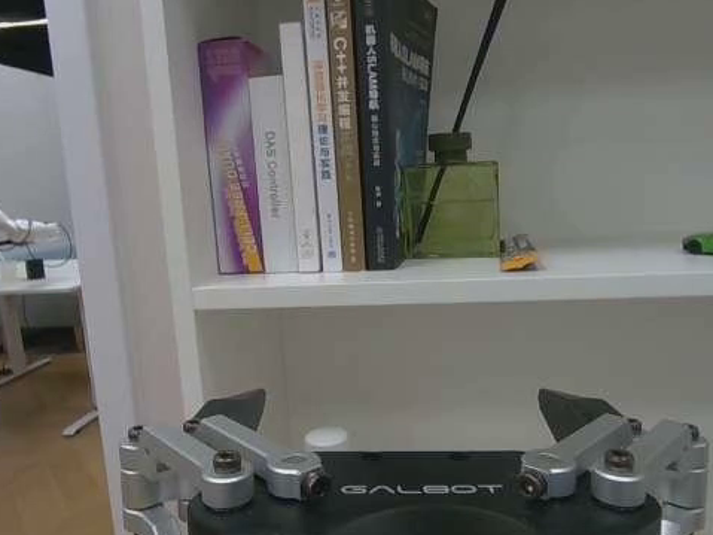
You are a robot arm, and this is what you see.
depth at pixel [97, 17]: 700 mm
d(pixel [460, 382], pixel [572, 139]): 309 mm
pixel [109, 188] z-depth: 732 mm
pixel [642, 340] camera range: 662 mm
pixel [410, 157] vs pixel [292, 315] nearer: Pixel [410, 157]
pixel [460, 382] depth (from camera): 703 mm
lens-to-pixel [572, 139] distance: 639 mm
